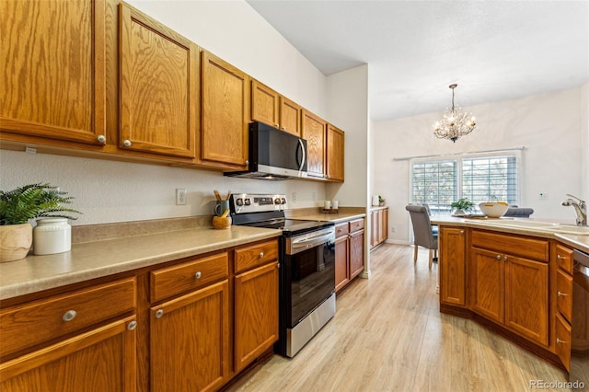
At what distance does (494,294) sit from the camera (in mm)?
1970

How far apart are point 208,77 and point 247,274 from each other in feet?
4.34

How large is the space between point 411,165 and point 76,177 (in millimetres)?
5773

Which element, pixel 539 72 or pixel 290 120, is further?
pixel 539 72

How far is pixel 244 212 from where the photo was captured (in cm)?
213

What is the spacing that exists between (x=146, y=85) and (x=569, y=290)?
8.87 feet

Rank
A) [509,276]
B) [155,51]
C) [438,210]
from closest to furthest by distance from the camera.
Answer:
[155,51]
[509,276]
[438,210]

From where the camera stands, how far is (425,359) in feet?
5.55

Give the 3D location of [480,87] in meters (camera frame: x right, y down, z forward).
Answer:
(3.14, -1.82, 4.06)

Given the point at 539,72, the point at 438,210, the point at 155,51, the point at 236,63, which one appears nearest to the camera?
the point at 155,51

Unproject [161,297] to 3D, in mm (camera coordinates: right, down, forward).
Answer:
(-581, 444, 1053)

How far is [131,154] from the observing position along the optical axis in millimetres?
1267

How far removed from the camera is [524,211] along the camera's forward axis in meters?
3.61

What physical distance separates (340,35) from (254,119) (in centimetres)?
167

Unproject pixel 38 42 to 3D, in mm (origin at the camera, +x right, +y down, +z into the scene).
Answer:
(-1028, -615, 967)

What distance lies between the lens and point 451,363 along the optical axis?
1643 millimetres

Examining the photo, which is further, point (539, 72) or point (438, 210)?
point (438, 210)

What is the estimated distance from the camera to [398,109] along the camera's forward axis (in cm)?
512

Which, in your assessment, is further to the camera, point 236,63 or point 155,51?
point 236,63

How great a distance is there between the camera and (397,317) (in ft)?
7.47

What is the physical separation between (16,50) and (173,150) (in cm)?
68

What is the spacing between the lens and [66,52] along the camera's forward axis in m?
1.04

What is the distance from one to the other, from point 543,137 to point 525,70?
1531mm
